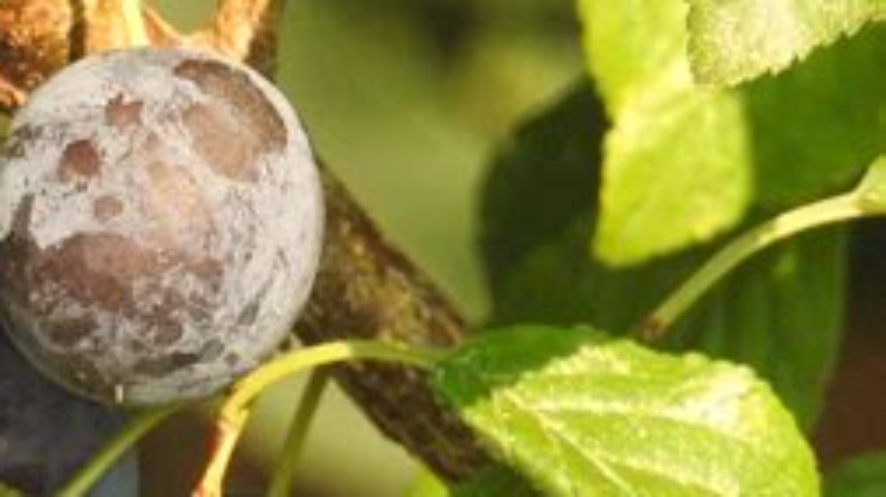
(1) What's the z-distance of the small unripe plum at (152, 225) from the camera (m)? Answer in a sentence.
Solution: Relative to the camera, the small unripe plum at (152, 225) sits at a depth of 0.433 m.
